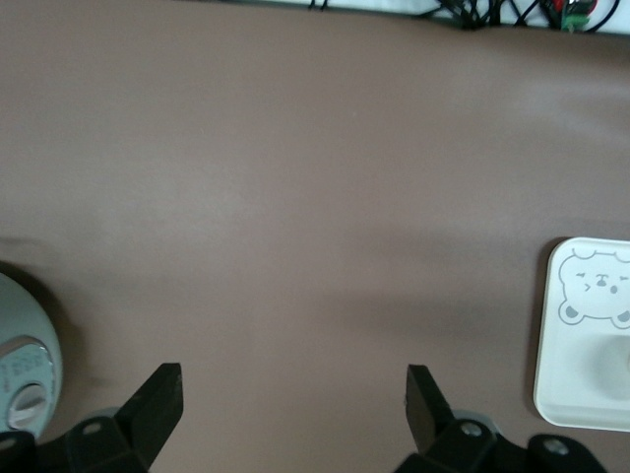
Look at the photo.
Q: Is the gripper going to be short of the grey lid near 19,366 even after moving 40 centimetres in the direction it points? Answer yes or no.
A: no
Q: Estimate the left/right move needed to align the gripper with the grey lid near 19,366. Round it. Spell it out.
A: twenty-eight centimetres left
